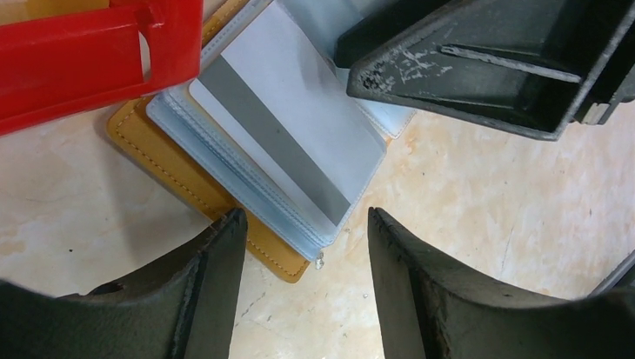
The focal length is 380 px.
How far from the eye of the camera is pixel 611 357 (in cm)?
3.7

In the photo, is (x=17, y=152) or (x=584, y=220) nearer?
(x=17, y=152)

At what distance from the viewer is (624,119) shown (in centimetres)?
39.5

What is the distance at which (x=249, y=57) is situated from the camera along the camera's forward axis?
0.459 ft

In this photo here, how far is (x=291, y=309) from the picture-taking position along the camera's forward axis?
0.579 ft

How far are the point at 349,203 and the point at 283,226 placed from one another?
35 millimetres

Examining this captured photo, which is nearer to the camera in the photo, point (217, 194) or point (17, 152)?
point (17, 152)

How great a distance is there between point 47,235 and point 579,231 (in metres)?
0.410

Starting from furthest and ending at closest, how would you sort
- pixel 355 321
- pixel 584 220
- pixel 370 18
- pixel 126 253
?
pixel 584 220 → pixel 355 321 → pixel 370 18 → pixel 126 253

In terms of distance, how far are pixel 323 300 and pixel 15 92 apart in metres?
0.150

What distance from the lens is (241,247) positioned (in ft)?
0.451

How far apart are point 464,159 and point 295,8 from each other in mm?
147

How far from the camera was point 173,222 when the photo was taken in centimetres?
14.1

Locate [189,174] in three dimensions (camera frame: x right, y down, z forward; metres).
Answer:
(-0.048, -0.002, 0.139)

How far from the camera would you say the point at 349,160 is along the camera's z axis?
0.172 meters

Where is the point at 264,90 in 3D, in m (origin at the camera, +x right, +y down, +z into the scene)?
(-0.021, -0.034, 0.144)

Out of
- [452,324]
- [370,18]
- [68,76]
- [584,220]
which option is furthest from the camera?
[584,220]

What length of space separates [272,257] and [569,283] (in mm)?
321

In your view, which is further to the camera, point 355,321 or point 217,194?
point 355,321

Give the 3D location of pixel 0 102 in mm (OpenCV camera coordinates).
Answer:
(-73, -18, 82)

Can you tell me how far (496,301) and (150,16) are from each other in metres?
0.094

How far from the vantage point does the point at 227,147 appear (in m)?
0.136

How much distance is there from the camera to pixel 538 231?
31.0 centimetres
